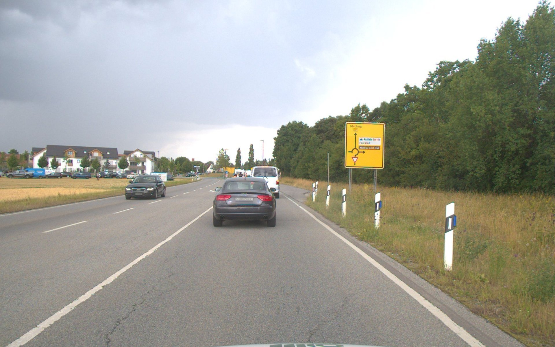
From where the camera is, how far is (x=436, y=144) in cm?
3431

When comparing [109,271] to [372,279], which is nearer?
[372,279]

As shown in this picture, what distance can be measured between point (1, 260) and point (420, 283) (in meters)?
7.12

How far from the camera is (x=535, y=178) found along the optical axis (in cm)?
2524

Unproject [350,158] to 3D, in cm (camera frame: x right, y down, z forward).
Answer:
(457, -76, 3130)

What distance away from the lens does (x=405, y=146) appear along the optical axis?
3924cm

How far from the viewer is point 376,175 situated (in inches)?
1828

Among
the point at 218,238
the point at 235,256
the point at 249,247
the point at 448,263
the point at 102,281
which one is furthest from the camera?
the point at 218,238

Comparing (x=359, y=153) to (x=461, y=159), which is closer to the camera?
(x=461, y=159)

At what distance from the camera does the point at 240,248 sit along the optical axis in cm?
947

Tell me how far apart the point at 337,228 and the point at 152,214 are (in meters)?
7.71

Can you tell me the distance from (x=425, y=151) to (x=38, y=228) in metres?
27.8

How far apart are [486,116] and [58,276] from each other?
21.9 meters

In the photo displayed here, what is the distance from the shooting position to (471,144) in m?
25.2

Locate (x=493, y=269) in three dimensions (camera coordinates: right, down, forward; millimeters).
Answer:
(3165, 1414, 6991)

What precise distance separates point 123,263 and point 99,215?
10.2 meters

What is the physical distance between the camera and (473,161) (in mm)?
26897

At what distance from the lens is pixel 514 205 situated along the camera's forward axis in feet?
53.7

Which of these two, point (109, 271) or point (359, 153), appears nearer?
point (109, 271)

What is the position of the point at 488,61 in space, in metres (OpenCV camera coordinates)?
(11.07, -5.58, 24.99)

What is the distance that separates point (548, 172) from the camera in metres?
23.2

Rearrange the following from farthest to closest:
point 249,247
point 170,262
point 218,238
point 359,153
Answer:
point 359,153 > point 218,238 > point 249,247 > point 170,262

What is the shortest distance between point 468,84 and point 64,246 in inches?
838
